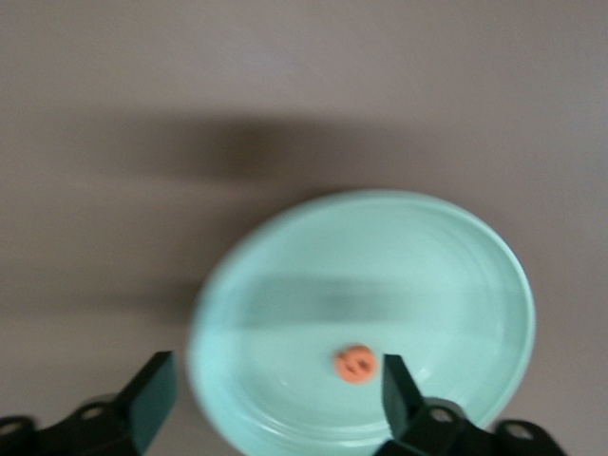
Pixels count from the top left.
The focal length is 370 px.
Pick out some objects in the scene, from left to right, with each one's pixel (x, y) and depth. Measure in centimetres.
orange button: [357, 364], 23.3 cm
turquoise plate: [420, 278], 22.1 cm

